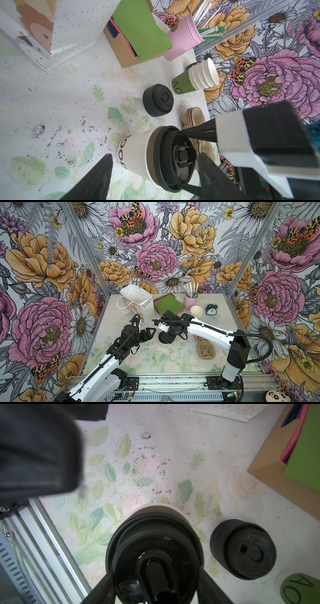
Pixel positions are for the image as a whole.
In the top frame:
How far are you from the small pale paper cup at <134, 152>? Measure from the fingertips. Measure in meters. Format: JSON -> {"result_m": 0.103}
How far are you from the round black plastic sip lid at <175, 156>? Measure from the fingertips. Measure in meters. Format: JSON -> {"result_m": 0.080}
